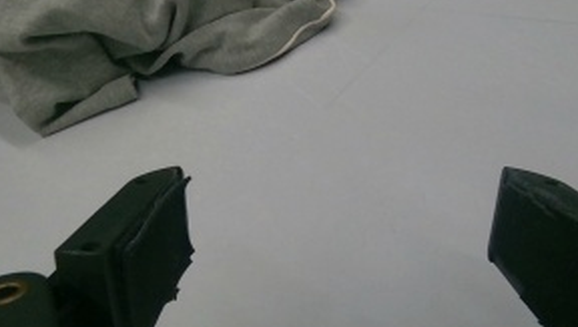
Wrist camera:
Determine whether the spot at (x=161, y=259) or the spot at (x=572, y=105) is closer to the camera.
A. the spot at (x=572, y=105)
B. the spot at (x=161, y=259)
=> B
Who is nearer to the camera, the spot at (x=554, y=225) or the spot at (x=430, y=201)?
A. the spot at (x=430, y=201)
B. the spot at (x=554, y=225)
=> B
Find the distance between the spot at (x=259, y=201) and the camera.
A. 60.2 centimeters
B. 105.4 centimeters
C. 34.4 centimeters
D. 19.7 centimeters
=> D
